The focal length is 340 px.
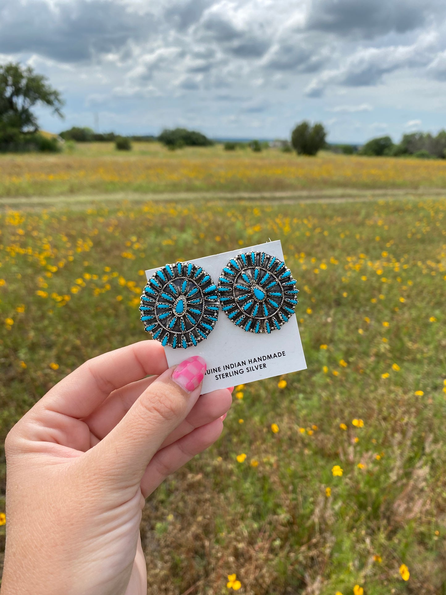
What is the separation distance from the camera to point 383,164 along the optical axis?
27.4 metres

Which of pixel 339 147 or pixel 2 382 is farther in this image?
pixel 339 147

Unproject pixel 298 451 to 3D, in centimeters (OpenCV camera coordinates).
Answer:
(57, 116, 251)

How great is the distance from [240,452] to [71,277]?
3730 millimetres

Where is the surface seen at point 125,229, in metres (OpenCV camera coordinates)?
(-2.12, -1.48, 7.29)

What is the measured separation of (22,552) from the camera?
1.18 m

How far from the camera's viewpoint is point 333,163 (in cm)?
2788

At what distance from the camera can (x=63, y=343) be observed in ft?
12.3

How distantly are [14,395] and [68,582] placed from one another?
2.38 m

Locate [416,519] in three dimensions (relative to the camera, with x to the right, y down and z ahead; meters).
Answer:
(1.17, 1.33, 2.02)

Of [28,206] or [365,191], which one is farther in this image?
[365,191]

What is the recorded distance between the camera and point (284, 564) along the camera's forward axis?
1902mm

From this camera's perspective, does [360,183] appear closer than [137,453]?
No

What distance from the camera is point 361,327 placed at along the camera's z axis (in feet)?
13.6

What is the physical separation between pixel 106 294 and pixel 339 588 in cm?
393

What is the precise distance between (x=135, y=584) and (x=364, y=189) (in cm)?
1823

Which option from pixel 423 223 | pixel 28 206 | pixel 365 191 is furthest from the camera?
pixel 365 191

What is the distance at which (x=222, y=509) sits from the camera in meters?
2.20

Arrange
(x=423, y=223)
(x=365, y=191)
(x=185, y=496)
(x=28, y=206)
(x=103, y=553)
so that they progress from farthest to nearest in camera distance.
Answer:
(x=365, y=191)
(x=28, y=206)
(x=423, y=223)
(x=185, y=496)
(x=103, y=553)

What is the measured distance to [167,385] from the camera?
136cm

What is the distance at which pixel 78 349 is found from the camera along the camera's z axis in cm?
370

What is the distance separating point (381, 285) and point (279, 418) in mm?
3180

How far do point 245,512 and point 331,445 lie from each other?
800mm
